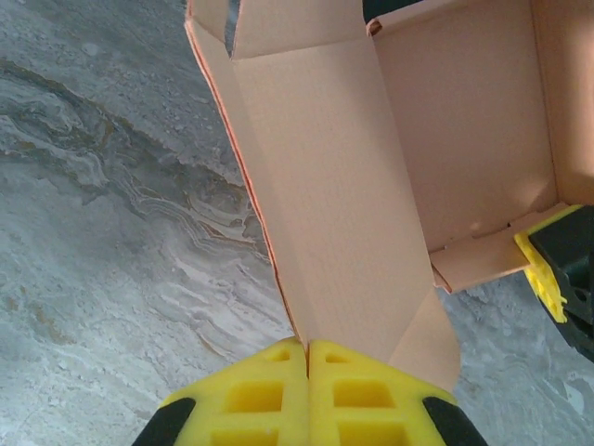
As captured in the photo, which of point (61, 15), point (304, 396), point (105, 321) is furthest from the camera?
point (61, 15)

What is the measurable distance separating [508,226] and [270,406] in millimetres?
223

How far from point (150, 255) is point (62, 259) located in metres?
0.053

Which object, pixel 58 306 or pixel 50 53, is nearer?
pixel 58 306

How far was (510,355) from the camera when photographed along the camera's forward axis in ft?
1.142

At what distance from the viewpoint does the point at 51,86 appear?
0.817ft

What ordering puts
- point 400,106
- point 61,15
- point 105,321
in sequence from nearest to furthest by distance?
point 400,106
point 105,321
point 61,15

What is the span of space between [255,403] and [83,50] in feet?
0.950

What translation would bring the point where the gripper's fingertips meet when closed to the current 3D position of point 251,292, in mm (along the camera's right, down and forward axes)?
(-38, 16, 180)

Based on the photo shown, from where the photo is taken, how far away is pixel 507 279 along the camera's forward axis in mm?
366

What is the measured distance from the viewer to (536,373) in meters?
0.356

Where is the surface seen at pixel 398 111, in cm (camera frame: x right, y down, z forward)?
(5.8, -6.6, 21.6)

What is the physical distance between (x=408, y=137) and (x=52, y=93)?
242 millimetres

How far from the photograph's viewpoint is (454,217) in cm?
24.0

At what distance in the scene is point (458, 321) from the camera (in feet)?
1.098

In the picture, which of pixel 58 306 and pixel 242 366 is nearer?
pixel 242 366

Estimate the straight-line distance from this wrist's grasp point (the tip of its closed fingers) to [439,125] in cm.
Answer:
17.7

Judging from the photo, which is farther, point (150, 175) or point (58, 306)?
point (150, 175)

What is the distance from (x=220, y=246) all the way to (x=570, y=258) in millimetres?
212

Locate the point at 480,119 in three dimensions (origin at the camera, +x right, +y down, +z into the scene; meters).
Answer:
(0.107, -0.063, 0.217)

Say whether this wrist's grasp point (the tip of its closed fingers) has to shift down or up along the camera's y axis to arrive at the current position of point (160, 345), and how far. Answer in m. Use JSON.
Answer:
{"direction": "down", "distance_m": 0.047}

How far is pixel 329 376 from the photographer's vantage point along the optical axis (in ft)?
0.230

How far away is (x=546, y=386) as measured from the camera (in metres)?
0.357

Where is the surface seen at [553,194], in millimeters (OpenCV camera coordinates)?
(161, -18, 231)

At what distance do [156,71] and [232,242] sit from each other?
14.4 centimetres

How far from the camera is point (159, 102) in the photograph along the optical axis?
27.4cm

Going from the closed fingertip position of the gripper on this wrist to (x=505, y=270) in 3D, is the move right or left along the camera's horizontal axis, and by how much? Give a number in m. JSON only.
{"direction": "right", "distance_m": 0.120}
